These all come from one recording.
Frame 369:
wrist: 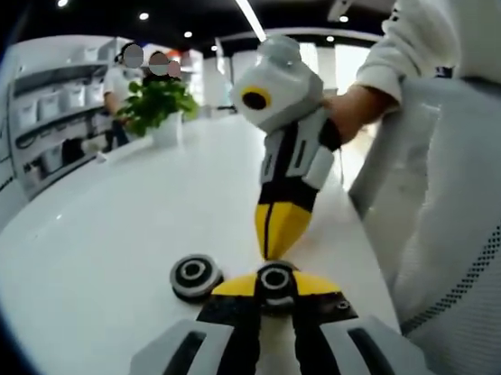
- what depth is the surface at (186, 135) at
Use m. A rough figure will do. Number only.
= 0.92
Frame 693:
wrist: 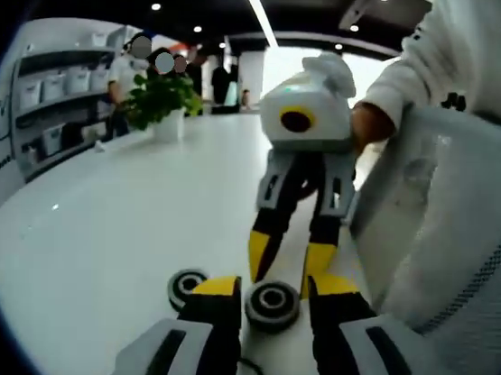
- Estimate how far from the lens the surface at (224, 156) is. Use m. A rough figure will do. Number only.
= 0.51
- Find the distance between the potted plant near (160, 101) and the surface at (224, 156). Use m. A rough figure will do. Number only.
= 0.38
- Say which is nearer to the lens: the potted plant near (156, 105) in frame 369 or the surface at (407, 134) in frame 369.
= surface at (407, 134) in frame 369
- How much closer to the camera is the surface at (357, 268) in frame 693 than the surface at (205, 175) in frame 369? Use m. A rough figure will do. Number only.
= 0.21
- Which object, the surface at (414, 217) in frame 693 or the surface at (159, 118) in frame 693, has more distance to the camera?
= surface at (159, 118) in frame 693
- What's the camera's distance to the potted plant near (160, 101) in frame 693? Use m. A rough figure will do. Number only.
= 0.62
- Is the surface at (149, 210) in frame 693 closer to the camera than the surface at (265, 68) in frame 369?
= No.
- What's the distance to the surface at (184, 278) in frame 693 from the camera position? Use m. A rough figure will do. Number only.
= 0.14
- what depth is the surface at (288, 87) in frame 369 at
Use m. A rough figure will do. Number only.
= 0.14
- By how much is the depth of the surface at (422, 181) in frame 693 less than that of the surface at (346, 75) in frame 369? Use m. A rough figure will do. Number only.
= 3.76
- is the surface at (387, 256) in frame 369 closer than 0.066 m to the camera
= No.
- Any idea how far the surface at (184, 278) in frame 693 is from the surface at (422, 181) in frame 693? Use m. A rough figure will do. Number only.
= 0.26
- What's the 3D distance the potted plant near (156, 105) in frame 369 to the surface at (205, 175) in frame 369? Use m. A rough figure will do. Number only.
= 0.48
